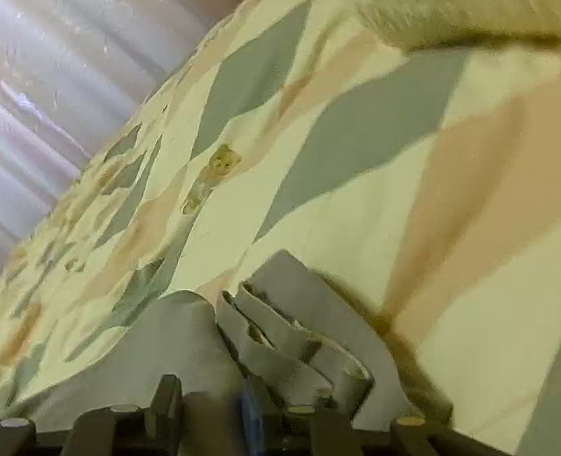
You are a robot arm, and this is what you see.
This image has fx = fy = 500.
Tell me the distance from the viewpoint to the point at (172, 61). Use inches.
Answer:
Maybe 73.7 in.
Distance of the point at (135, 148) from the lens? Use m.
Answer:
I'd say 1.049 m.
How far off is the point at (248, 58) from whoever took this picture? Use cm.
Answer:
Maybe 56.2 cm.
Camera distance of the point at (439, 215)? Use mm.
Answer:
I'd say 219 mm.
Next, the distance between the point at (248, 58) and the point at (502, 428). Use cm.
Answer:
Roughly 52.3 cm in a straight line.
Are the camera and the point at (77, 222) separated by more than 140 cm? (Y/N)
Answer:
N.
